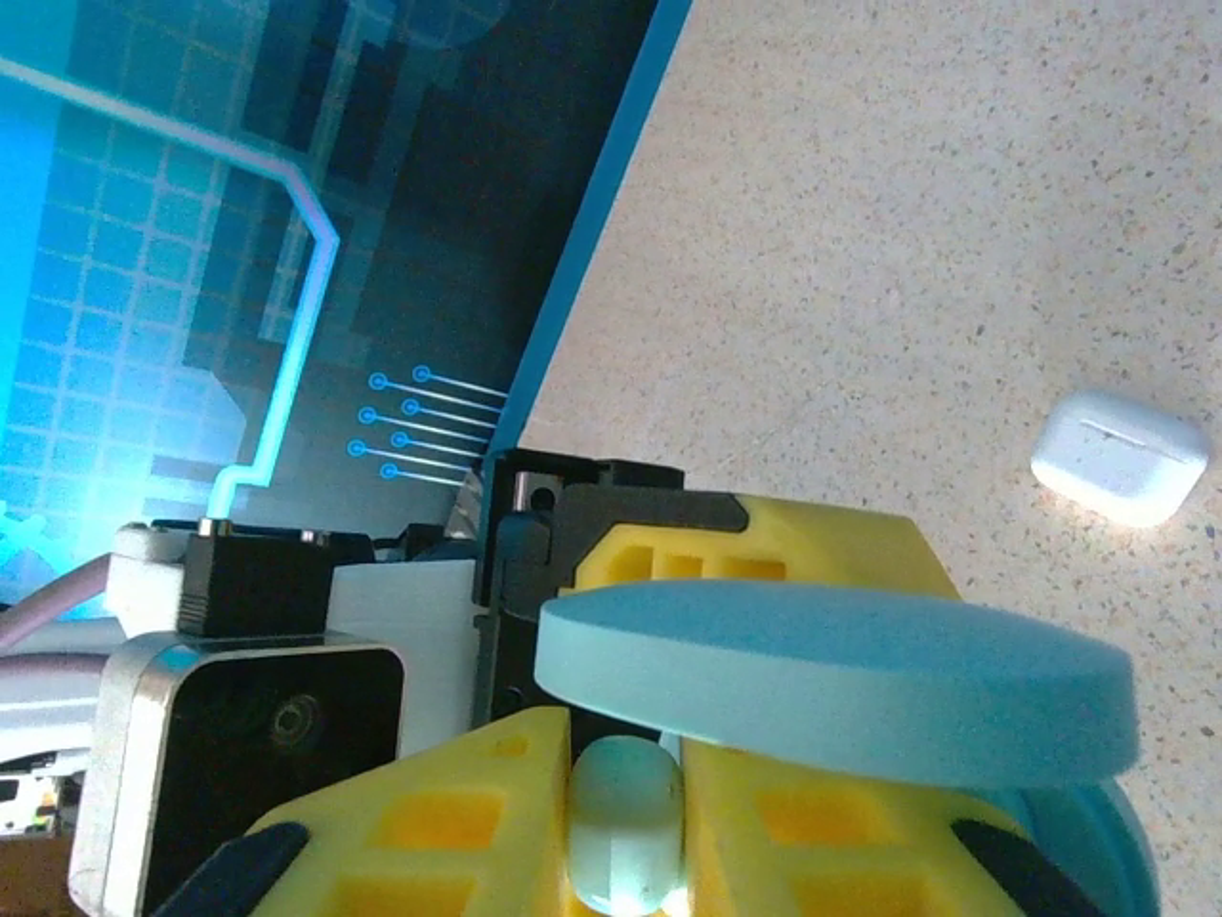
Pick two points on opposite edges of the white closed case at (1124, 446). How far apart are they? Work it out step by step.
Actual span ≈ 4.6 cm
Edges: (1092, 511), (1145, 405)
Apparent span = √((1145 − 1092)² + (511 − 405)²) = 119 px
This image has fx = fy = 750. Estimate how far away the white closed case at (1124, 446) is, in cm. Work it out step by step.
Depth = focal length × actual span / apparent span = 750 × 4.6 / 119 = 29.0 cm
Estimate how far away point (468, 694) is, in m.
0.160
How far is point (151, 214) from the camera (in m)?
0.585
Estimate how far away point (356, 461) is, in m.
0.754
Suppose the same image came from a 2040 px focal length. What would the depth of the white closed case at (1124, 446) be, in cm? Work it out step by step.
Depth = focal length × actual span / apparent span = 2040 × 4.6 / 119 = 78.9 cm
